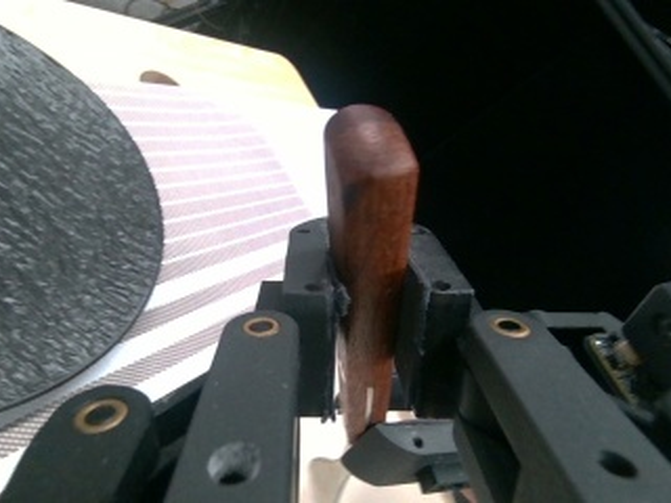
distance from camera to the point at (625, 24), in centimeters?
87.9 cm
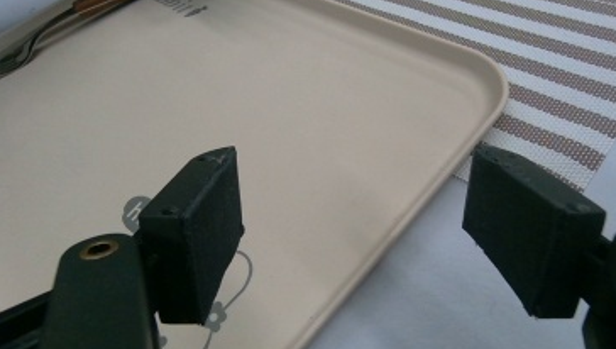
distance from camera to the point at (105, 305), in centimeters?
5.9 cm
